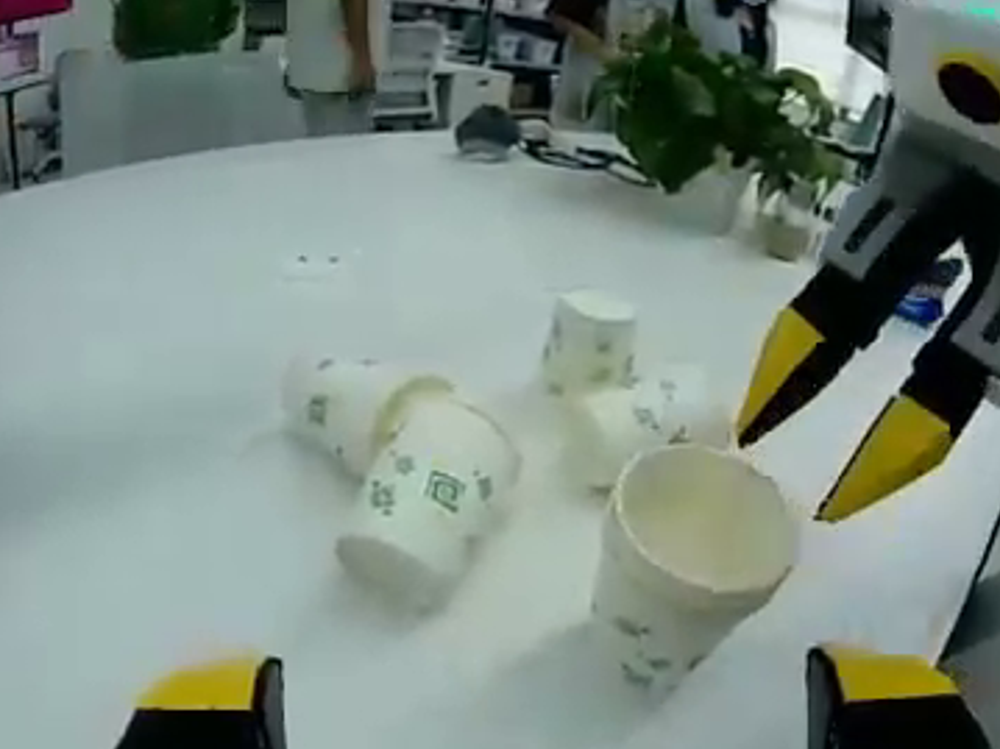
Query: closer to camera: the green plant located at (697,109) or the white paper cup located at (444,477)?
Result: The white paper cup is closest.
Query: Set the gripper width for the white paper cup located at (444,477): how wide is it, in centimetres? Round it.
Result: 6 centimetres or so.
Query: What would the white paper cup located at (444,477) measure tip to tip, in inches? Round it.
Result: Estimated 4 inches.
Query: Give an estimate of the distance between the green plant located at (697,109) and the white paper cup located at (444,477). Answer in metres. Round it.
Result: ~0.67 metres
